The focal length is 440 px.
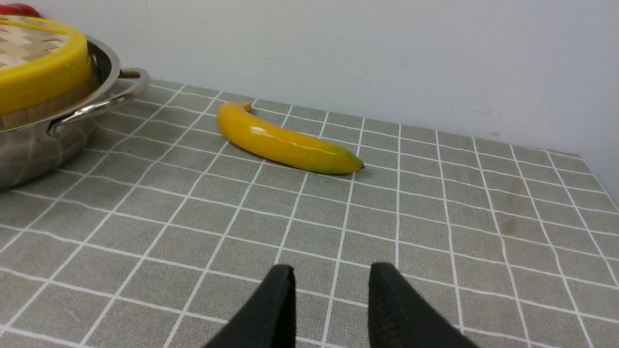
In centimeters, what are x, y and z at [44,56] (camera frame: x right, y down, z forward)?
(-24.3, -11.2, 39.1)

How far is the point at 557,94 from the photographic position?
553 mm

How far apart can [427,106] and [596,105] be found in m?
0.207

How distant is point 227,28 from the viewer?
0.570 metres

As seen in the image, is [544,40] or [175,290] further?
[544,40]

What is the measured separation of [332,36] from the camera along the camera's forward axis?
0.554 m

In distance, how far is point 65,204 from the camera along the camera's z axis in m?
0.387

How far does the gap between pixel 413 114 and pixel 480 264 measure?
27.1 cm

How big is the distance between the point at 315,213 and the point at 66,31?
30.2 cm

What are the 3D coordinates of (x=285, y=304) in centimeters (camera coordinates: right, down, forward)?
(-0.7, 2.6, 9.3)

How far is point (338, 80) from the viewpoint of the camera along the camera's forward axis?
23.08 inches

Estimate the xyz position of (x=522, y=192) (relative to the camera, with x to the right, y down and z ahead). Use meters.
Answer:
(0.226, 0.012, 0.491)

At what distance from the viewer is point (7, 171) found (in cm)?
36.1

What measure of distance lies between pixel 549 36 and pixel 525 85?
62 mm

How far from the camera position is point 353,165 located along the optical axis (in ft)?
1.527

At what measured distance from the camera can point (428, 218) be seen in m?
0.430

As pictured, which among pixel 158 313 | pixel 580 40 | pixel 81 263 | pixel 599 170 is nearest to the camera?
pixel 158 313

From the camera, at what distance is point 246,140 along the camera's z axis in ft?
1.569

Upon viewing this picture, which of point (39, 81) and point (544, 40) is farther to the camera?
point (544, 40)

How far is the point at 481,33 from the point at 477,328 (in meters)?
0.358

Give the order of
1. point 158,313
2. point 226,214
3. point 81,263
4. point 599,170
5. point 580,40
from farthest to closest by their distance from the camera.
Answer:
point 599,170 → point 580,40 → point 226,214 → point 81,263 → point 158,313

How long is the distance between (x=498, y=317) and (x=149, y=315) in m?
0.253

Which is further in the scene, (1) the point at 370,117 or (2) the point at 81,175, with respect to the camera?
(1) the point at 370,117
